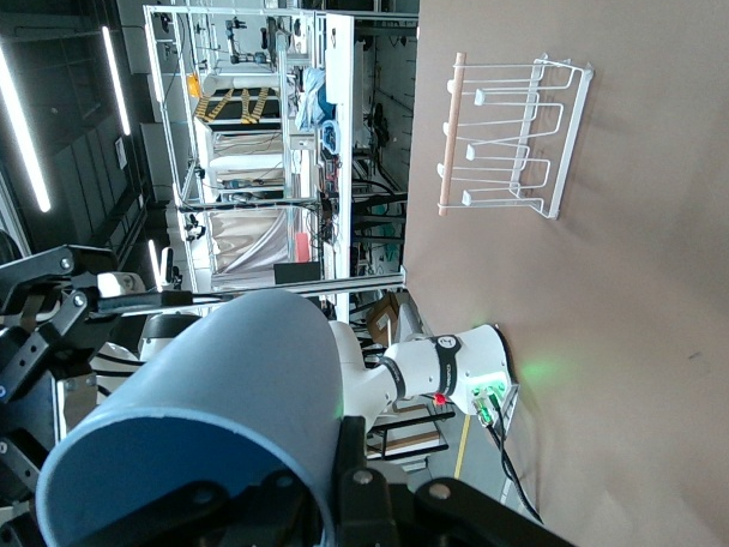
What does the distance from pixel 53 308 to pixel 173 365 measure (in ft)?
0.65

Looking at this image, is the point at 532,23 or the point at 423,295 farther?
the point at 423,295

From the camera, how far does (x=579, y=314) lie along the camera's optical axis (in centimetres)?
71.4

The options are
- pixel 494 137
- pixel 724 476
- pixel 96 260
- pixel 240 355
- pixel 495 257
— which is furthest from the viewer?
pixel 495 257

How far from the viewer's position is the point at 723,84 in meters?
0.47

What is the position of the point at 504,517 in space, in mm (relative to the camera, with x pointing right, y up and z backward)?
(30, -53, -99)

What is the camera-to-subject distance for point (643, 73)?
1.833 ft

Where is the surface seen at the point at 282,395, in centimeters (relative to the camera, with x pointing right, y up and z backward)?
(-2.2, -3.3, -12.6)

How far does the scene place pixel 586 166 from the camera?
0.67 meters

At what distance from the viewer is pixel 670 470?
0.57 meters

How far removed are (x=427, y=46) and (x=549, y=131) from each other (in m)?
0.59

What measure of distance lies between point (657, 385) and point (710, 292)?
0.14 m

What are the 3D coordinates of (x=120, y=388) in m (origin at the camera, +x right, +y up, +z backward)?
(-0.064, -0.030, -0.121)

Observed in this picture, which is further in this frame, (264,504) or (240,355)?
(240,355)

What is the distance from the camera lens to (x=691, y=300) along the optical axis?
520 mm

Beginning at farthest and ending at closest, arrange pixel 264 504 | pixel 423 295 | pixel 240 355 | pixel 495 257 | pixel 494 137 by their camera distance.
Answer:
pixel 423 295, pixel 495 257, pixel 494 137, pixel 240 355, pixel 264 504

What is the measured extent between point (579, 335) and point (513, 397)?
260mm

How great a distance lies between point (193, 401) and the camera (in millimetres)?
111

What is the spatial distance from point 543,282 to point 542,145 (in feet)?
0.76

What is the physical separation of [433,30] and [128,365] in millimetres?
1131

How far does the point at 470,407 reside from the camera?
3.070ft

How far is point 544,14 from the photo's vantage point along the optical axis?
73.0cm

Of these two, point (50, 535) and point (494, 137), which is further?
point (494, 137)
